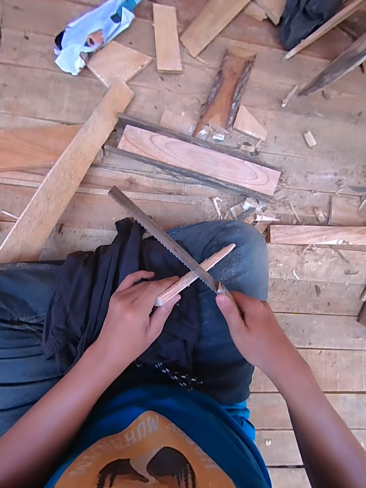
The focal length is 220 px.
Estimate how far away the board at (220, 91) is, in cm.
57.7
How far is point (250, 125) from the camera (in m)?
0.58
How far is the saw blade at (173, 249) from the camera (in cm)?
27.2
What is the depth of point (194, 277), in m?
0.31
